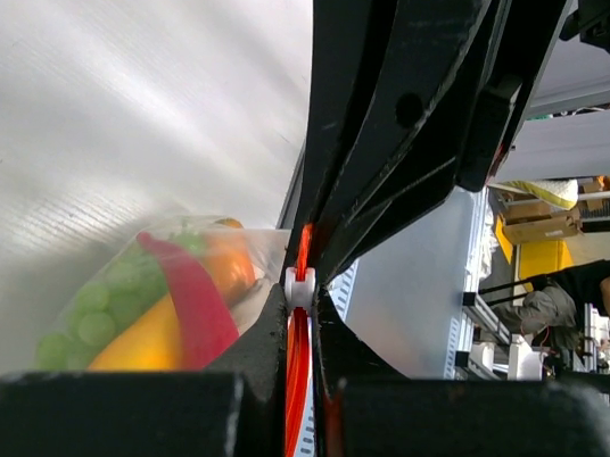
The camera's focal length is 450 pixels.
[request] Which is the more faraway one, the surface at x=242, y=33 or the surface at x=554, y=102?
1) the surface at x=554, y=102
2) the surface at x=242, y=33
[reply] 1) the surface at x=554, y=102
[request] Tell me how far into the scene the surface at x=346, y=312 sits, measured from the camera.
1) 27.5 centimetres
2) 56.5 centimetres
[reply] 2) 56.5 centimetres
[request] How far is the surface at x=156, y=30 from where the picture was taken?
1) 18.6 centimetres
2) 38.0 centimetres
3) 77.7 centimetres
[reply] 2) 38.0 centimetres
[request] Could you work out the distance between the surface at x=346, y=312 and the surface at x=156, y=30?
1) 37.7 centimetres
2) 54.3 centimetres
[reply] 1) 37.7 centimetres
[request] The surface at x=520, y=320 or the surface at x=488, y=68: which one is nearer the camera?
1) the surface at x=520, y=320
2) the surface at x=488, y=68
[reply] 2) the surface at x=488, y=68
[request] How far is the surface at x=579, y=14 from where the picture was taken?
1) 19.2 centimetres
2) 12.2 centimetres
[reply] 1) 19.2 centimetres
